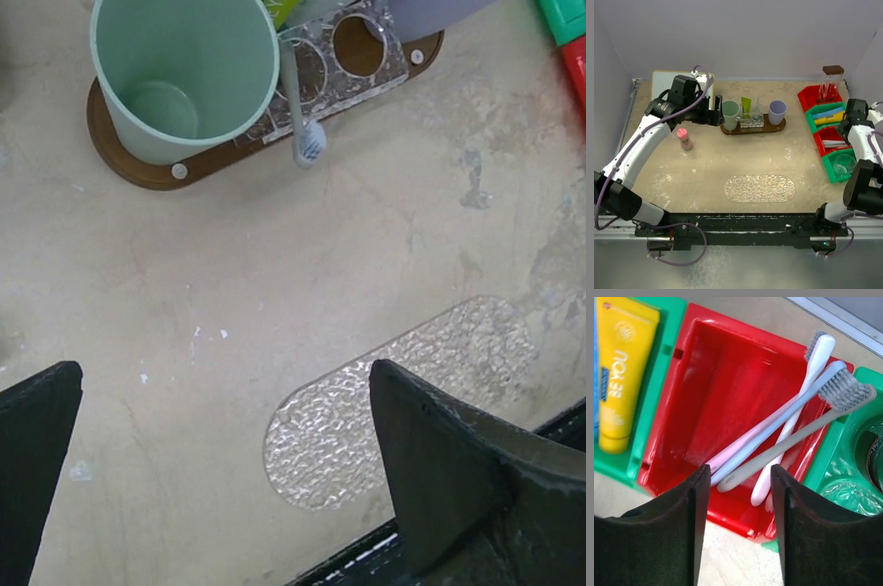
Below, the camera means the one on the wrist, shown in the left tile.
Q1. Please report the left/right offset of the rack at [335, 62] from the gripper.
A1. 2.4 inches right

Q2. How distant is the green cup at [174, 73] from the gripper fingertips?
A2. 9.9 inches

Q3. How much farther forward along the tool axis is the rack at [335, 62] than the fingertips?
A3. 8.6 inches

